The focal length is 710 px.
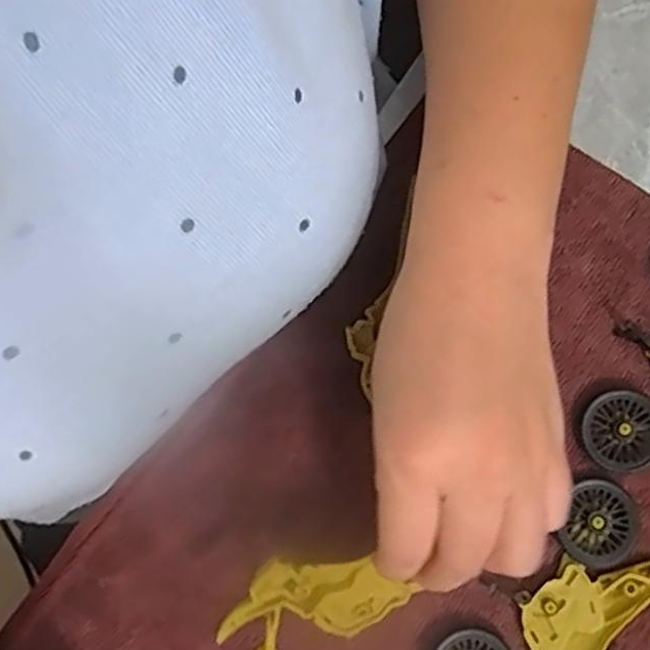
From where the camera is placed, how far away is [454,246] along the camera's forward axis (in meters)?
0.25

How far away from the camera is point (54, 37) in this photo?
18.7 centimetres

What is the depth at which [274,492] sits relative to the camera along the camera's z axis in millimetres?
332

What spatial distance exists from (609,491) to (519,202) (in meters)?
0.15

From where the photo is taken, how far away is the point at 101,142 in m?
0.21

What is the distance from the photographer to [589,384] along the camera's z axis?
0.32 metres

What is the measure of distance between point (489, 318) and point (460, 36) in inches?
4.88

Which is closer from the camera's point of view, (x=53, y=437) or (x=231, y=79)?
(x=231, y=79)

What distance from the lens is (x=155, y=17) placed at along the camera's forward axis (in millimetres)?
199

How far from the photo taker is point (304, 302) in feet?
0.97

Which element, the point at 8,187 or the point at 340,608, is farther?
the point at 340,608

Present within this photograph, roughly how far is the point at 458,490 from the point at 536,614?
0.11 m

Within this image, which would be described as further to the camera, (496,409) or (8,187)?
(496,409)

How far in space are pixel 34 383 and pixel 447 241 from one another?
0.15 meters

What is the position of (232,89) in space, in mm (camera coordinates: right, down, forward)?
(-27, -72, 220)

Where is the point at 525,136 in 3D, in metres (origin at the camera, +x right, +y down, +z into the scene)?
(0.075, -0.071, 0.253)

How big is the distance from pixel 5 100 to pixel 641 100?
29.7 cm

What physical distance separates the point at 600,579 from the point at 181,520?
0.619ft

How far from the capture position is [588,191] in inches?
13.13

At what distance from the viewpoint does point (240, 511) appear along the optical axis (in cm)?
33.3

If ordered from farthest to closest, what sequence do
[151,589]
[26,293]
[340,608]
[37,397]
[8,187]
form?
[151,589]
[340,608]
[37,397]
[26,293]
[8,187]

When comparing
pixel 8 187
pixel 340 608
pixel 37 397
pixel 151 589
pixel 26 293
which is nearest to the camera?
pixel 8 187

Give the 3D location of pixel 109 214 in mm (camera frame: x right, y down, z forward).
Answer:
(-63, -33, 221)
